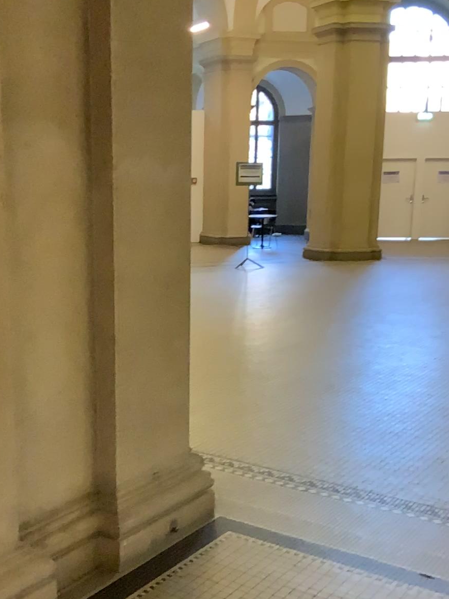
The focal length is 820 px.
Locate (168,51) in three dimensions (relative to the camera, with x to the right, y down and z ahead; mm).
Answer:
(-228, -994, 3378)

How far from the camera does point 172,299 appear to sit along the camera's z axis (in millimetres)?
3571

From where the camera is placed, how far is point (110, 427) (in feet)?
10.7

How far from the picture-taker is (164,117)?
11.2ft

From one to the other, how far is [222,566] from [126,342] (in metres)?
1.00

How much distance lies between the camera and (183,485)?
3.66 metres

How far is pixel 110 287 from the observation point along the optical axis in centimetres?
319

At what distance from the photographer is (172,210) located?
349 centimetres

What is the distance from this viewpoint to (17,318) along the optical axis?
281 centimetres

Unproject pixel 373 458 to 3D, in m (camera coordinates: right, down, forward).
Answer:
(0.83, 0.89, 4.63)

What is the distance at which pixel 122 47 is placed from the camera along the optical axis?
312cm

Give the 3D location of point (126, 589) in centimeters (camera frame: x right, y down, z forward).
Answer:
(-38, 112, 309)

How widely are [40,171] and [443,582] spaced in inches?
86.2

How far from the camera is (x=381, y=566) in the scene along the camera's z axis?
3.34 metres
